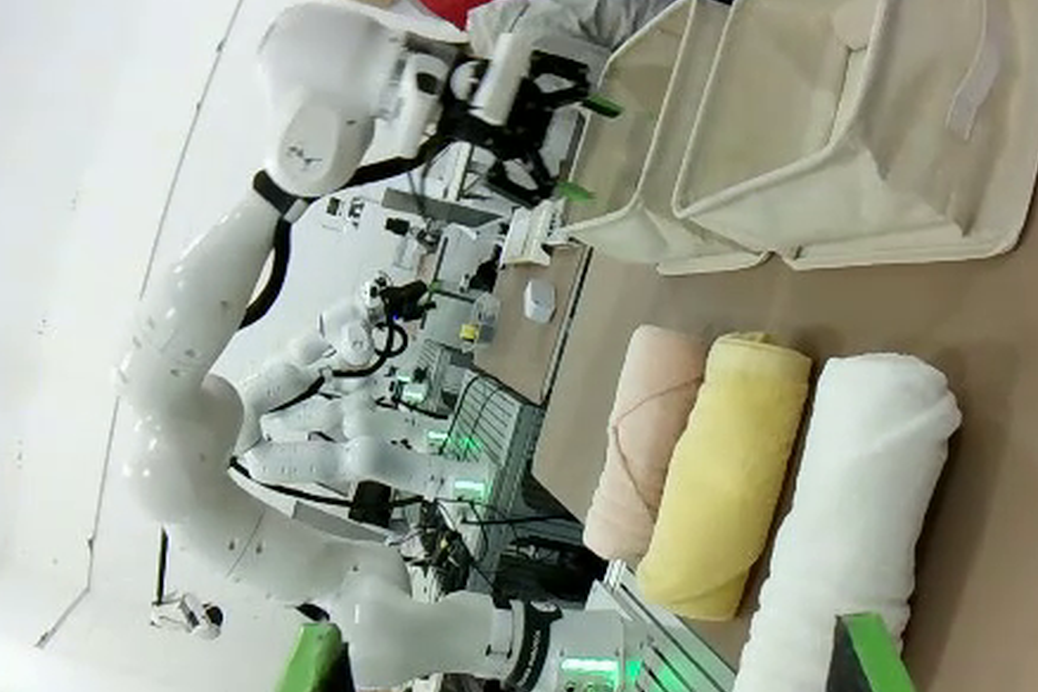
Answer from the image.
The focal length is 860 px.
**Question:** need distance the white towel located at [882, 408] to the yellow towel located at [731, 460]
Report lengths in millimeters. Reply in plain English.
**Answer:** The straight-line distance between the white towel located at [882, 408] and the yellow towel located at [731, 460] is 184 mm.

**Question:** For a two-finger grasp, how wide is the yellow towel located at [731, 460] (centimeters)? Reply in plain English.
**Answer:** The yellow towel located at [731, 460] is roughly 8.4 cm across.

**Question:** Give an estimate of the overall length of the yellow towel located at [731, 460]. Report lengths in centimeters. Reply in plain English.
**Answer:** At its longest, the yellow towel located at [731, 460] measures roughly 21.3 cm.

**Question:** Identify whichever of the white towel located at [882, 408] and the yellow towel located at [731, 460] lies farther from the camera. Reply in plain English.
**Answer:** Seen from the camera, of the white towel located at [882, 408] and the yellow towel located at [731, 460] the further one is the yellow towel.

